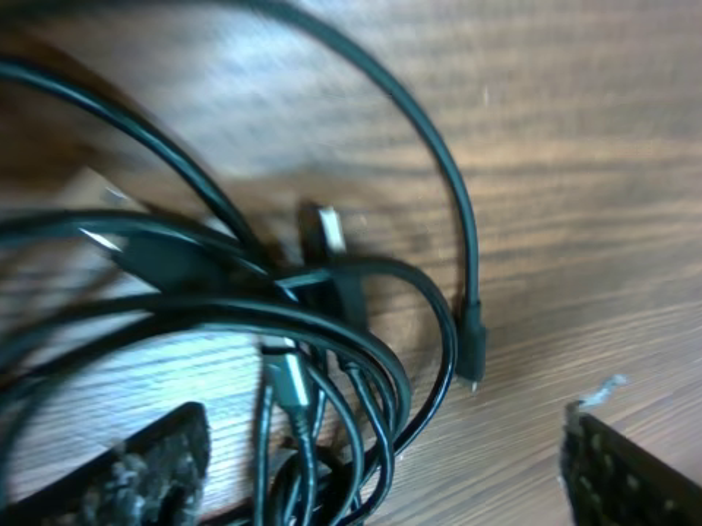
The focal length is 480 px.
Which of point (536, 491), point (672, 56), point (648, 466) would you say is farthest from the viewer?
point (536, 491)

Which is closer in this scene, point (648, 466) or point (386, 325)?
point (648, 466)

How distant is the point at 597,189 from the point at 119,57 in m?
0.146

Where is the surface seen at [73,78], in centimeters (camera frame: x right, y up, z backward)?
(-5.3, 3.5, -9.5)

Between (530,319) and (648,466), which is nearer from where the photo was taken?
(648,466)

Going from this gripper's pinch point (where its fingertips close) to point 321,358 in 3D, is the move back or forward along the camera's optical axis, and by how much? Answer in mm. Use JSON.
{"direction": "forward", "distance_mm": 49}

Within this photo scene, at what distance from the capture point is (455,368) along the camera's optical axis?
174mm

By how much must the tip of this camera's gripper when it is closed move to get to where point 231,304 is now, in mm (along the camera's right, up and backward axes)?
(-36, 24, -22)

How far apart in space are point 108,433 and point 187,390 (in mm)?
24

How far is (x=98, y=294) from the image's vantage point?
119 millimetres

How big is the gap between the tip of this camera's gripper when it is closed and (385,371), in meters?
0.053

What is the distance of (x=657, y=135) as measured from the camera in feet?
0.514

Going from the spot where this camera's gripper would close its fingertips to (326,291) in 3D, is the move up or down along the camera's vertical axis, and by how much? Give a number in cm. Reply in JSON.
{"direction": "up", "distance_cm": 2.6}

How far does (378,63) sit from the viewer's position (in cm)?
11.2

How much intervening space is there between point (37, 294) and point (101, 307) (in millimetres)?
14

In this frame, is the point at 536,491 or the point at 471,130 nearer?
the point at 471,130

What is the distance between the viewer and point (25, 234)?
0.104m

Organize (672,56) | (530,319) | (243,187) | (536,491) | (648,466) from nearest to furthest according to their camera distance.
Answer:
1. (648,466)
2. (243,187)
3. (672,56)
4. (530,319)
5. (536,491)

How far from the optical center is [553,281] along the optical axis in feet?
0.577

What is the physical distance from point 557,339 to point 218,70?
16.6 centimetres

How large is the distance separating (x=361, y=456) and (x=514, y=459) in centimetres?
11.4

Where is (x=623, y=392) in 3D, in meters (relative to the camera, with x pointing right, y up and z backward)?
(0.147, -0.070, -0.243)

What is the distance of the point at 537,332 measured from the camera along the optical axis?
188mm

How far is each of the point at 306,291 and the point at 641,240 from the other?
0.464 ft

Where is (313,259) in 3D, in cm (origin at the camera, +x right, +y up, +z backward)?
(-1.0, 0.1, -13.4)

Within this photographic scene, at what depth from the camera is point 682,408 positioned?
0.933 ft

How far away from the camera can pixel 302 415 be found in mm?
144
